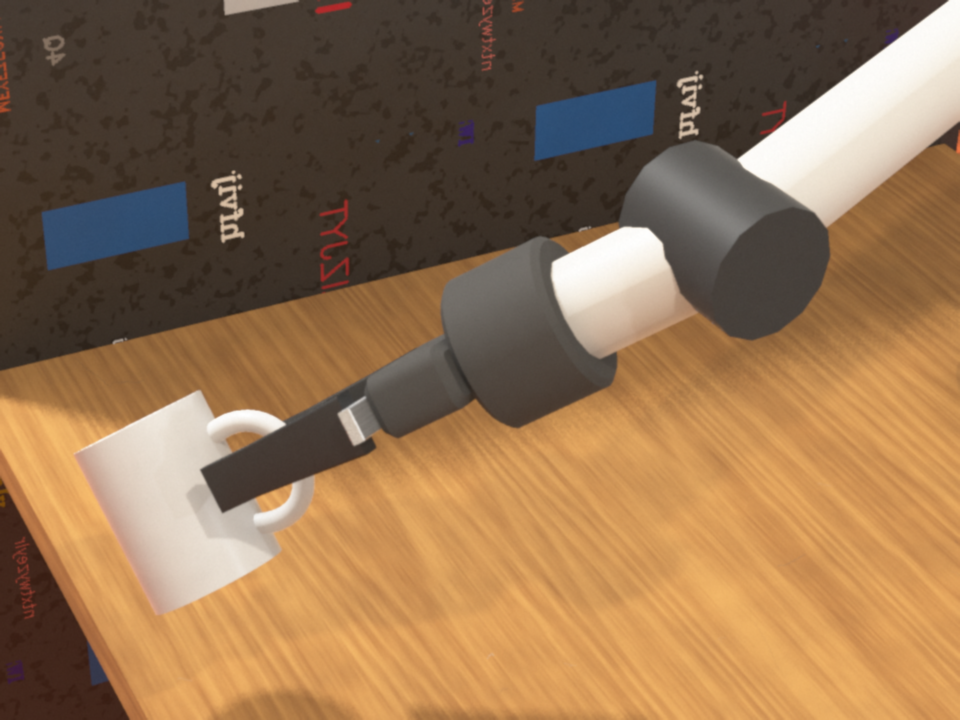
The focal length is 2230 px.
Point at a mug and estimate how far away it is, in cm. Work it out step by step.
Location: (181, 503)
Edge pixels: (164, 408), (248, 572)
Apparent span = sqrt((248 - 164)^2 + (572 - 408)^2) = 184 px
Physical span: about 8.3 cm
Distance = focal length * physical span / apparent span = 2230 * 8.3 / 184 = 100.6 cm
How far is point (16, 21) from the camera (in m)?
1.22
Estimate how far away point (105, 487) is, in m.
1.01
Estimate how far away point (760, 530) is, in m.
1.21
